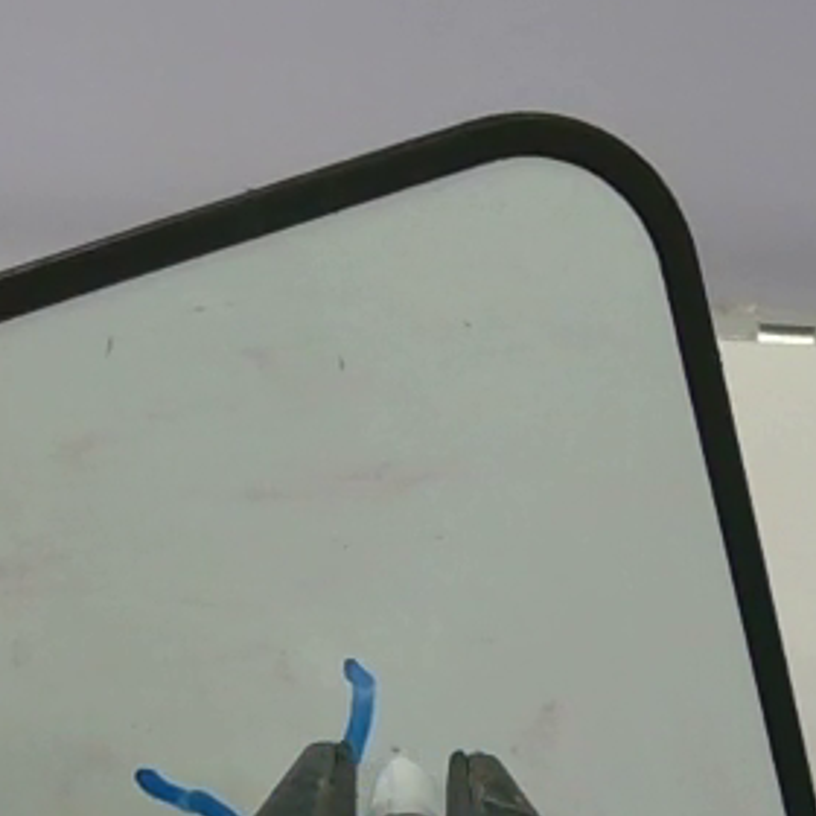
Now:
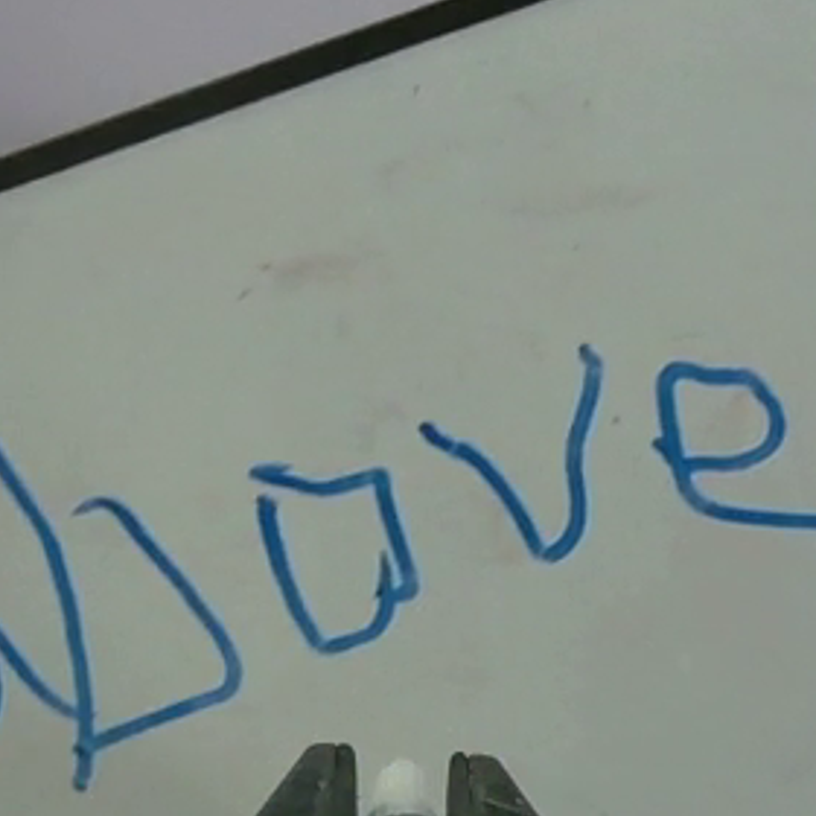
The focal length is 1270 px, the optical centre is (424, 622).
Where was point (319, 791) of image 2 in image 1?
on the gripper
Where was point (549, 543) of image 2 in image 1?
out of view
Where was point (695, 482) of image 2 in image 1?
hidden
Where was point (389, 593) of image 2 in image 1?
out of view
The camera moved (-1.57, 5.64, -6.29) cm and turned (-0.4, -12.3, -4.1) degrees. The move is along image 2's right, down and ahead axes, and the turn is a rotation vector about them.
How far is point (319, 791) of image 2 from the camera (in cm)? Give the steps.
In image 1: it moves with the camera, so can't triangulate
Depth ≈ 12.5 cm
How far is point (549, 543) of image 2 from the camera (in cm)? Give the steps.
In image 1: out of view, so can't triangulate
Depth ≈ 25.3 cm
